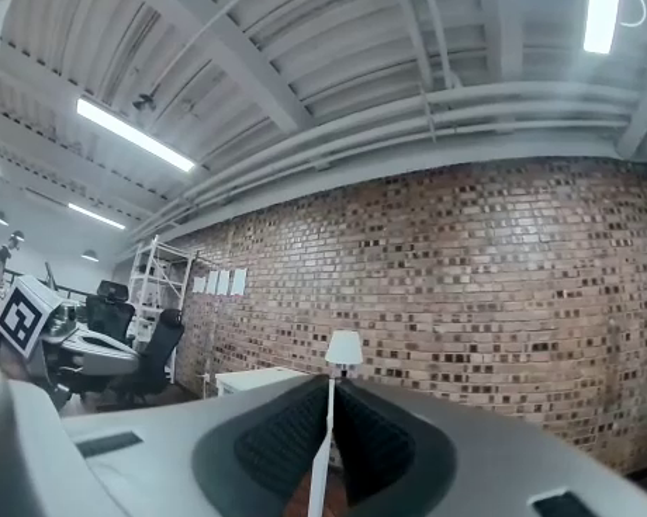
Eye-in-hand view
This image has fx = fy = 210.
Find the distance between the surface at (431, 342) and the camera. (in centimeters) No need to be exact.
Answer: 111 centimeters
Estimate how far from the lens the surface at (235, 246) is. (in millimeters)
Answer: 2336 millimeters
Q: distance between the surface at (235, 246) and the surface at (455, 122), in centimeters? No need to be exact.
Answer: 242 centimeters
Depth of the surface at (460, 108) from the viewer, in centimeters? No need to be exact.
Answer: 107 centimeters
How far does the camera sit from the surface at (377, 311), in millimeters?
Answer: 1339 millimeters
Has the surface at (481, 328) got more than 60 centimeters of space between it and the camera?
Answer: yes
